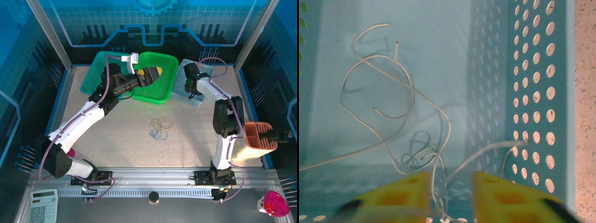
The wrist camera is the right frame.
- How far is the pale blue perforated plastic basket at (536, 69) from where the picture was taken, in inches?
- The depth is 5.4 inches.
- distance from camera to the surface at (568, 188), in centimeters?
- 10.2 centimeters or so.
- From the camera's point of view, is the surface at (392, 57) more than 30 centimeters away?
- no
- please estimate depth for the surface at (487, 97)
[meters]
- It's about 0.183 meters away.
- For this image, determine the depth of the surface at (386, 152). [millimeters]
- Approximately 174 millimeters.
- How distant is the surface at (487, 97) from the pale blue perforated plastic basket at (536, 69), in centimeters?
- I get 5.6 centimeters.
